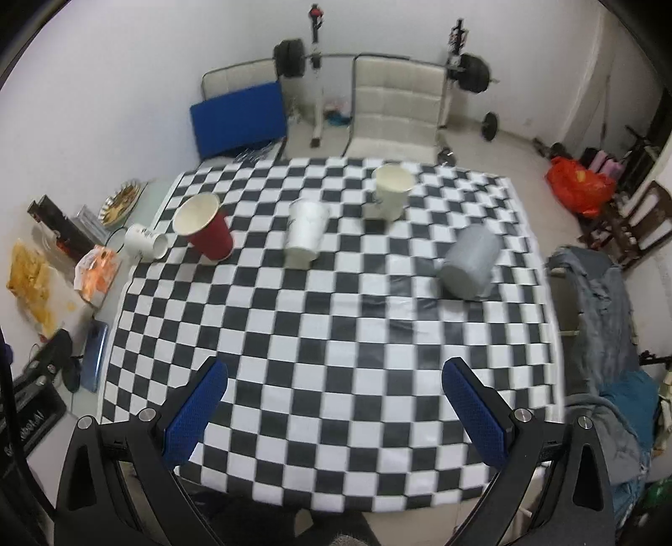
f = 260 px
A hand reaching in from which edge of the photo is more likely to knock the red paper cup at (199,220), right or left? left
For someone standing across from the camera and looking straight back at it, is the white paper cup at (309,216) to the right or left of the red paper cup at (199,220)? left
